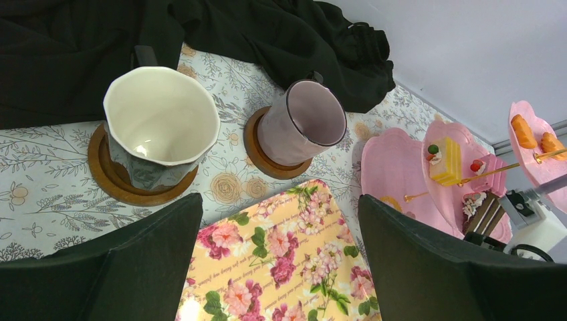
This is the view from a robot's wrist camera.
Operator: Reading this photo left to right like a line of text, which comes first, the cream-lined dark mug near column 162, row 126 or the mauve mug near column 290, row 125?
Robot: the cream-lined dark mug
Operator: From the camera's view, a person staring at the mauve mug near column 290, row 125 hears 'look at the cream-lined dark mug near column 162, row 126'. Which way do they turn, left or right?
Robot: left
